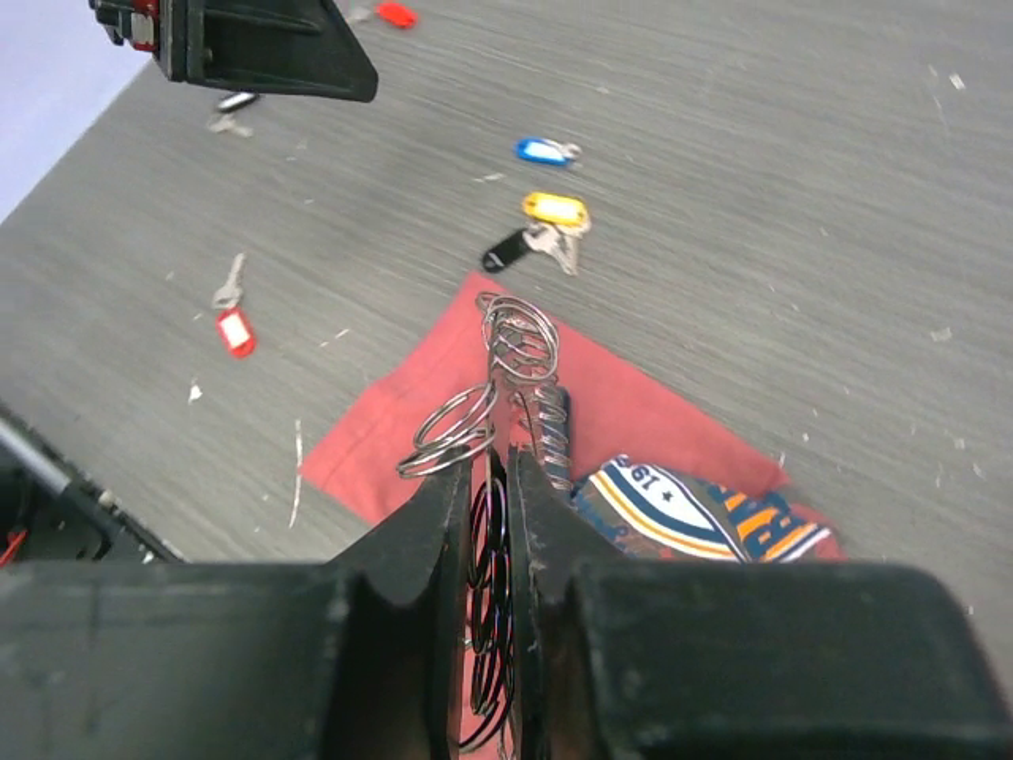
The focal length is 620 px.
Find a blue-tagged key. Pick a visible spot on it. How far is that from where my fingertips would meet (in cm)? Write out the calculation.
Where the fingertips would meet: at (488, 461), depth ≈ 14.9 cm
Blue-tagged key: at (532, 149), depth ≈ 50.4 cm
Forward = object depth − fingertip depth = 50.4 − 14.9 = 35.5 cm
Right of the fingertips ≈ 3.0 cm
Down from the fingertips ≈ -21.1 cm
Distance = √(forward² + right² + down²) = √(35.5² + 3.0² + (-21.1)²) = 41.4 cm
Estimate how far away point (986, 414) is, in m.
0.37
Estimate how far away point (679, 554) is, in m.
0.33
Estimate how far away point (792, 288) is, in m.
0.42
